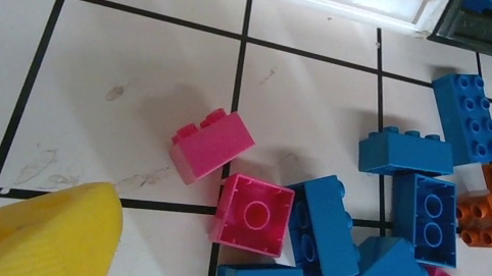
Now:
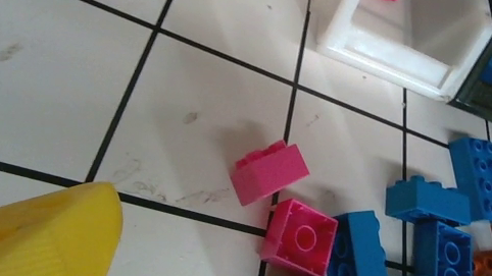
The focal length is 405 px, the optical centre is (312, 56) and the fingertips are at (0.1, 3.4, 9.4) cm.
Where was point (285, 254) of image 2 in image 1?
[232, 237]
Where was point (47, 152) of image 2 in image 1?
out of view
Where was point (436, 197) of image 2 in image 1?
[412, 149]
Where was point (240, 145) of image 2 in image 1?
[179, 116]
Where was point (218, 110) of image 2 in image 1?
[149, 79]
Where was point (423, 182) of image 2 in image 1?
[396, 135]
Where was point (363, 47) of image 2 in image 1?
out of view
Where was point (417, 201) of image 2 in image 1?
[390, 157]
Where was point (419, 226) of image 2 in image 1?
[397, 178]
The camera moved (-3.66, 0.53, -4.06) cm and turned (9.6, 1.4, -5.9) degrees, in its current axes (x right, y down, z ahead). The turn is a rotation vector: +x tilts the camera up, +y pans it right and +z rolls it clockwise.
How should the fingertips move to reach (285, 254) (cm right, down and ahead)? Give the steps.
In image 1: (232, 237)
Lens distortion: small
With the camera's turn undone = (232, 237) rotated by (-9.6, -1.4, 5.9) degrees = (190, 316)
Parallax in x = 190 - 285 = -95 px
Pixels from centre = 190 - 312 = -122 px
Depth = (focal length * move right - pixels from centre * move ahead) / parallax = (405 * (-3.66) - (-122) * (-4.06)) / (-95) = (-1482.3 - 495.32) / (-95) = -1977.62 / (-95) = 20.8 cm
Right of the camera = (x - centre x) * depth / focal length = (285 - 312) * 20.8 / 405 = -1.4 cm
Down from the camera = (y - centre y) * depth / focal length = (254 - 56) * 20.8 / 405 = 10.2 cm
Offset = (right, down, depth) - fingertips = (-1.4, 10.2, 20.8) - (0.1, 3.4, 9.4) = (-1.5, 6.8, 11.4) cm
Would the fingertips close on that exact spot? no
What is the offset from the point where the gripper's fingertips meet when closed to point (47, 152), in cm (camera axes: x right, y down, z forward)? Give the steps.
In image 1: out of view, so can't triangulate
Depth by eye ~ 19.3 cm
Right of the camera ~ -12.8 cm
Down from the camera ~ 4.6 cm
Offset = (right, down, depth) - fingertips = (-12.8, 4.6, 19.3) - (0.1, 3.4, 9.4) = (-12.9, 1.2, 9.9) cm
Would the fingertips close on that exact spot? no
